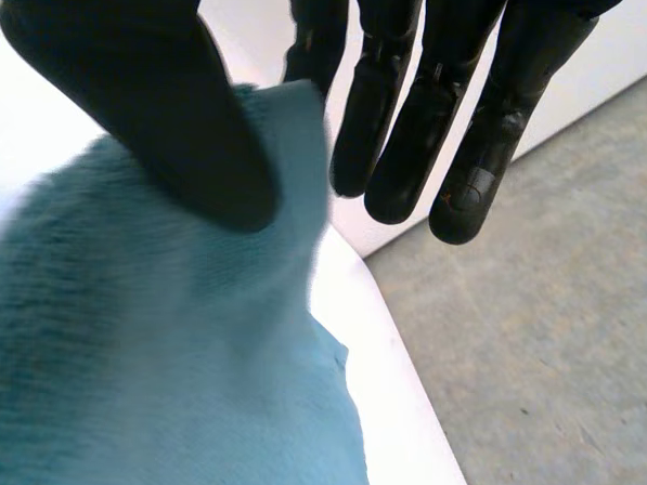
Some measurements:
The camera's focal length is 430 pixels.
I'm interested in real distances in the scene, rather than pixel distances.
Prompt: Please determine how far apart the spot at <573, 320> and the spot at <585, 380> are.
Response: 76mm

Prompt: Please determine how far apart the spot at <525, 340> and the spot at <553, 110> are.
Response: 379mm

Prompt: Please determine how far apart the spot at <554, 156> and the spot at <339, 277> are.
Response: 427mm

